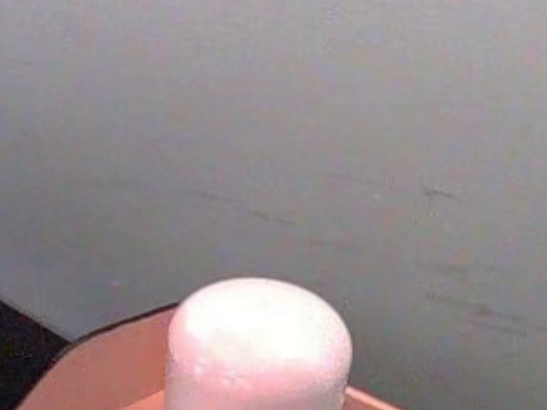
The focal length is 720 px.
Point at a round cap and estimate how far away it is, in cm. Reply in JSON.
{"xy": [257, 347], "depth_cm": 12.0}
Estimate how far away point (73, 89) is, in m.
0.622
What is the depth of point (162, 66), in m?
0.539
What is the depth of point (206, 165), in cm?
53.3
